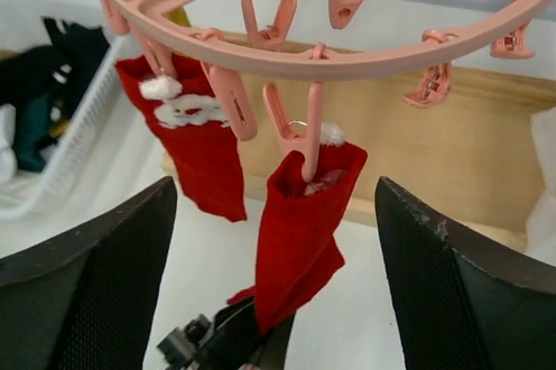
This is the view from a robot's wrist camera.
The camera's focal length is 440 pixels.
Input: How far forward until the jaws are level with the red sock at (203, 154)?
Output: 133 mm
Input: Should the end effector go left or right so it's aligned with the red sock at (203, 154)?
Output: left
